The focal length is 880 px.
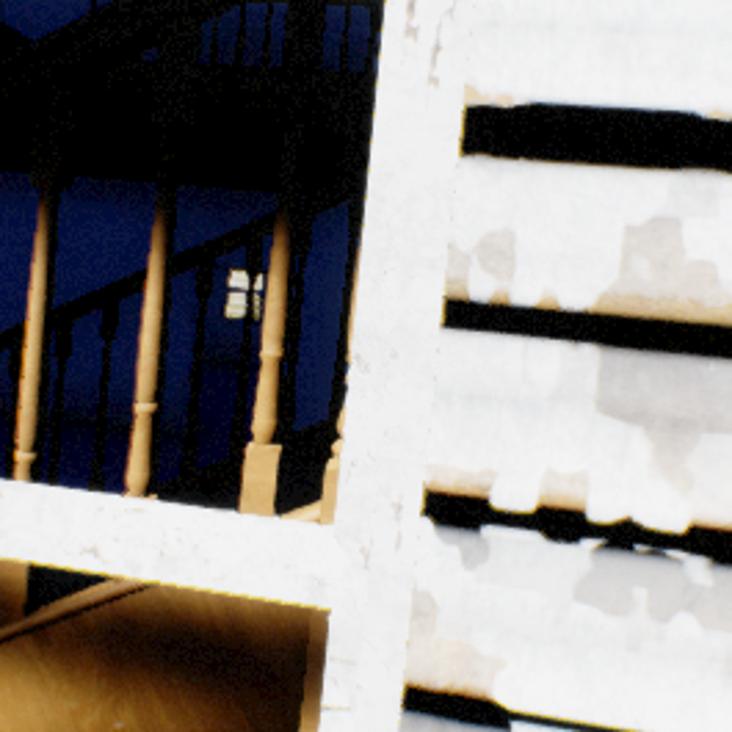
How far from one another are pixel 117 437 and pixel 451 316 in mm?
10280

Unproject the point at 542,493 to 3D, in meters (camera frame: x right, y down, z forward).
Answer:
(0.20, 0.15, 1.05)

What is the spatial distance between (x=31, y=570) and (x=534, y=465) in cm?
82

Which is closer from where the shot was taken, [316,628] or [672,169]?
[672,169]

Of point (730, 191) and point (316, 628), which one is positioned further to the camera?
point (316, 628)

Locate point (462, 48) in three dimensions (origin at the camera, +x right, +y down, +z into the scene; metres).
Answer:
(0.11, -0.37, 1.01)

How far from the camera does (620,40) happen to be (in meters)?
1.00

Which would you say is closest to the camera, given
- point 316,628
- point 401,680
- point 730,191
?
point 730,191

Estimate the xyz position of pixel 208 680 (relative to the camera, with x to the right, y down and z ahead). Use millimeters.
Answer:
(-240, 473, 1342)

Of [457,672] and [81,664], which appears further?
[81,664]

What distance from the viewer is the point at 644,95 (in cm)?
100

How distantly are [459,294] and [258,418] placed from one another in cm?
42

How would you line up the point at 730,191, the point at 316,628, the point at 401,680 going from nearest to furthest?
1. the point at 730,191
2. the point at 401,680
3. the point at 316,628

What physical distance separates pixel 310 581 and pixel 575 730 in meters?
0.36

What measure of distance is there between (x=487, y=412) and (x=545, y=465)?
9cm

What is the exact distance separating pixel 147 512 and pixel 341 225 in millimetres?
10152

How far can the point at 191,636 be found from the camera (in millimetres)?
1340

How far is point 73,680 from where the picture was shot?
137cm

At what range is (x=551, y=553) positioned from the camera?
1053 mm

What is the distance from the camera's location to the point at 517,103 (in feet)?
3.34

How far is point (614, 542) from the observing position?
3.42 feet

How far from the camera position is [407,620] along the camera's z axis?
41.9 inches

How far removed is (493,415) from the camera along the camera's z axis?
3.44ft
